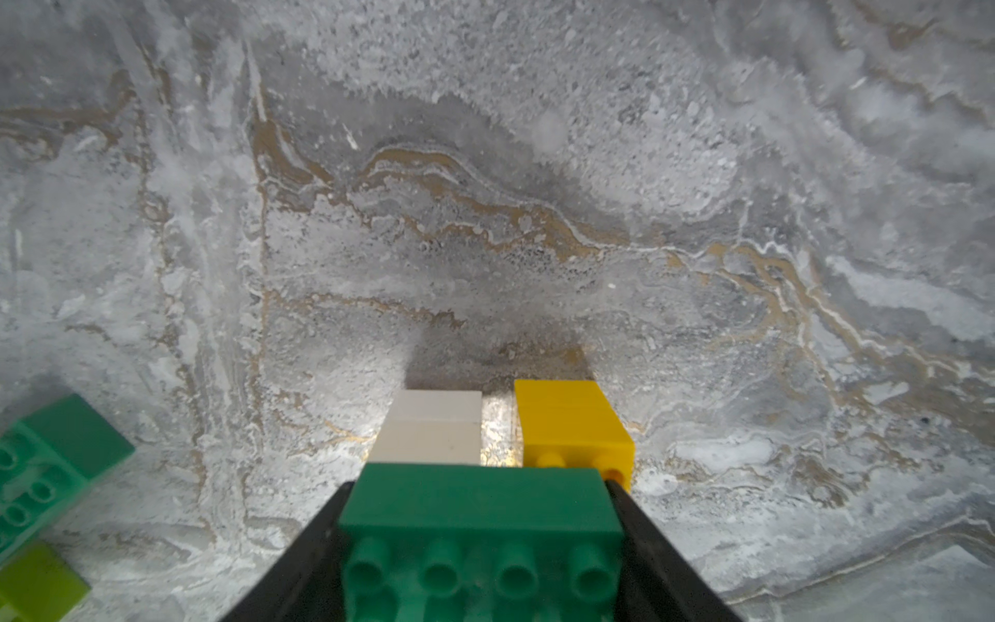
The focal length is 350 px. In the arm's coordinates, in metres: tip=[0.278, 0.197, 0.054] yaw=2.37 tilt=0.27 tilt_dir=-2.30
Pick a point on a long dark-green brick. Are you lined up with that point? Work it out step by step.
Long dark-green brick: at (480, 538)
Going straight down, the gripper lands at: (484, 502)
Gap right in the image: about -0.001 m
Gap up in the image: about 0.010 m, after correcting for the viewing angle (in raw pixels, the point is below the landing spot)
Image right, in the arm's axes = (cos(yaw), sin(yaw)) = (cos(2.37), sin(2.37)) = (-0.717, 0.697)
Image up, in the arm's axes = (-sin(yaw), cos(yaw)) = (-0.697, -0.717)
Move = gap right * image right + gap up * image up = -0.001 * (-0.717, 0.697) + 0.010 * (-0.697, -0.717) = (-0.006, -0.008) m
Goal = tip + move = (0.278, 0.197) + (-0.006, -0.008) = (0.272, 0.189) m
Distance to move = sqrt((-0.006)^2 + (-0.008)^2) = 0.010 m
Lined up (within 0.02 m)? 0.010 < 0.02, so yes
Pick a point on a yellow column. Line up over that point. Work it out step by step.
Yellow column: at (570, 425)
Going straight down, the gripper lands at: (484, 502)
Gap right in the image: about 0.025 m
Gap up in the image: about 0.015 m
Image right, in the arm's axes = (cos(yaw), sin(yaw)) = (cos(2.37), sin(2.37)) = (-0.717, 0.697)
Image up, in the arm's axes = (-sin(yaw), cos(yaw)) = (-0.697, -0.717)
Move = gap right * image right + gap up * image up = 0.025 * (-0.717, 0.697) + 0.015 * (-0.697, -0.717) = (-0.028, 0.007) m
Goal = tip + move = (0.278, 0.197) + (-0.028, 0.007) = (0.250, 0.204) m
Distance to move = sqrt((-0.028)^2 + 0.007^2) = 0.029 m
Lined up before the move (within 0.02 m)? 0.029 >= 0.02, so no
